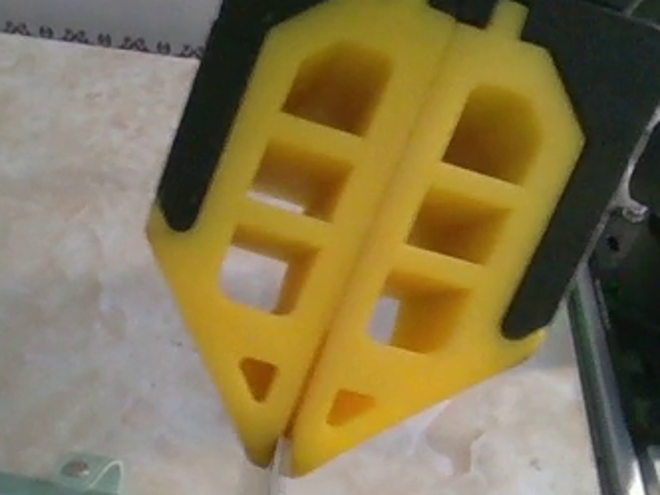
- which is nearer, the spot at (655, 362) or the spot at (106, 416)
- The spot at (106, 416)
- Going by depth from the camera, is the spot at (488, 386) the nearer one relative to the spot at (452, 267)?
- Nope
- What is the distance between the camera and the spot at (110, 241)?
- 49.0 cm
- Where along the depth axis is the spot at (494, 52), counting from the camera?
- 9.0 cm
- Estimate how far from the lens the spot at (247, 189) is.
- 9.3 cm
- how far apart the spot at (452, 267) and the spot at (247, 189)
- 2.7 cm
